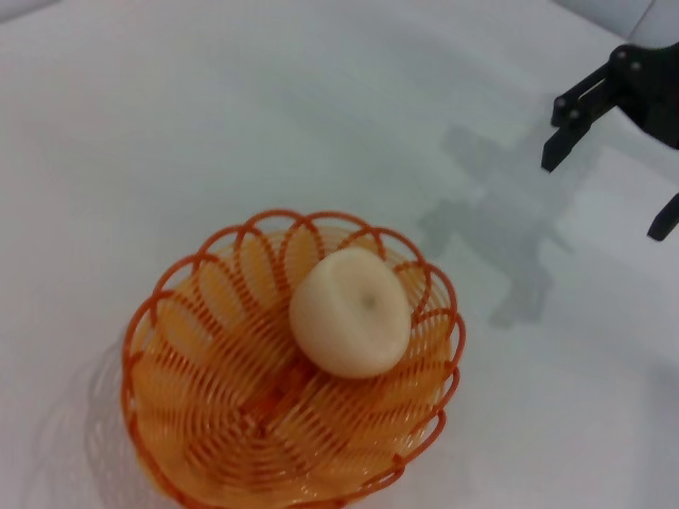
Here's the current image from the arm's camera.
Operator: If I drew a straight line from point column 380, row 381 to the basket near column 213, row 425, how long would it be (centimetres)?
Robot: 9cm
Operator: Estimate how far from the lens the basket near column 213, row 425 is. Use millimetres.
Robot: 284mm
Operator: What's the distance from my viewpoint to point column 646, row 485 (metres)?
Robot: 0.35m
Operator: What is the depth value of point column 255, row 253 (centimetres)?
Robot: 33cm
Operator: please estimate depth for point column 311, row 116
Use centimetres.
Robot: 48cm
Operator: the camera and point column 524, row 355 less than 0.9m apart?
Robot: yes
